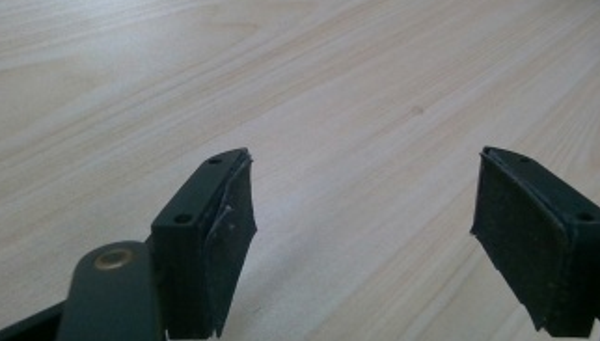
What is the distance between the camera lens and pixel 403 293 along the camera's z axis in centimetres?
15.2

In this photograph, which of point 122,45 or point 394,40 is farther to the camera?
point 394,40

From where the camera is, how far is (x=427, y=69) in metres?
0.215

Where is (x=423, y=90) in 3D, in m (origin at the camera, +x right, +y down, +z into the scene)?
(0.065, -0.042, 0.207)

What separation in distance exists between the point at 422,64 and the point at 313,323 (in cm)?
14.8

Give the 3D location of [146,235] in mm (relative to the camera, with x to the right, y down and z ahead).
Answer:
(-54, 23, 147)

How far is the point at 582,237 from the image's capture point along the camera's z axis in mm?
65

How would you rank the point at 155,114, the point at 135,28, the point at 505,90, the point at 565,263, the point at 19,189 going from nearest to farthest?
the point at 565,263 → the point at 19,189 → the point at 155,114 → the point at 135,28 → the point at 505,90

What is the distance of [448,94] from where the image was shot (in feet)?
0.684

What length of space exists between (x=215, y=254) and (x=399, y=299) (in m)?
0.095

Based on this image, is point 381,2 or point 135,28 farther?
point 381,2

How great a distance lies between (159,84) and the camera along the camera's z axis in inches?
7.10

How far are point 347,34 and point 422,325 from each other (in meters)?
0.150

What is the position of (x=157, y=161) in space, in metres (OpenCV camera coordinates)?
(-0.055, -0.004, 0.162)

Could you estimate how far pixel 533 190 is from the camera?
0.076 metres

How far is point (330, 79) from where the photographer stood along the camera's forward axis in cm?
19.9

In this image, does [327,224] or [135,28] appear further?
[135,28]

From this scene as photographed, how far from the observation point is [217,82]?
186 mm

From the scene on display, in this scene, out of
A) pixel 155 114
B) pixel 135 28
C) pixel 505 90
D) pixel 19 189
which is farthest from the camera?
pixel 505 90

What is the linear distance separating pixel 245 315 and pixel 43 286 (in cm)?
6.4

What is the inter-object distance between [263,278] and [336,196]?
44mm

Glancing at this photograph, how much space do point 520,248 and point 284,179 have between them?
0.101m

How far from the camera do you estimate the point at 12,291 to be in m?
0.133
